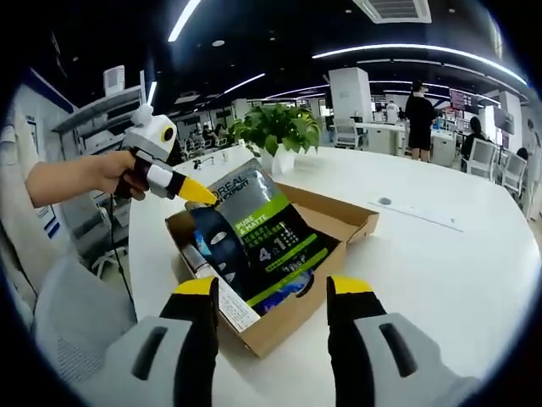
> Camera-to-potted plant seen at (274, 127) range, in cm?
Roughly 61.8 cm.
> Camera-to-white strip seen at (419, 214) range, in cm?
Roughly 32.9 cm.
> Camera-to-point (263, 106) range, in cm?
Roughly 58.4 cm.
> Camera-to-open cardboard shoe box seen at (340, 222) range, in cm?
Roughly 34.5 cm.
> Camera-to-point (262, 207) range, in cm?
Roughly 21.9 cm.
